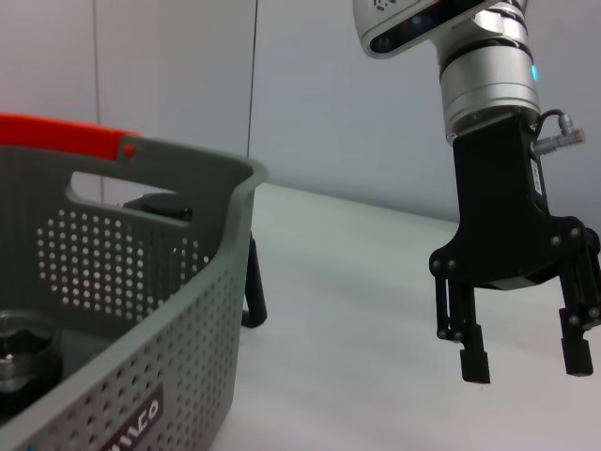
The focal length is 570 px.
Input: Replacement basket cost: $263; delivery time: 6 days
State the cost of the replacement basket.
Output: The replacement basket costs $263.
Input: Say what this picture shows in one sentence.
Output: A robot arm with a black two-fingered gripper hangs over a white surface beside a grey perforated basket.
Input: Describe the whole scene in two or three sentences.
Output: A grey plastic basket with perforated sides and a red-orange part along its rim stands on the left, with a clear, rounded container inside it. On the right, a silver and white robot arm points a black two-fingered gripper down towards a white surface. Plain pale panels fill the background.
Input: How distant is the point at x=254, y=292 from point x=94, y=322? In m, please.
Output: 0.138
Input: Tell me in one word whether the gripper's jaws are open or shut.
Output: Open
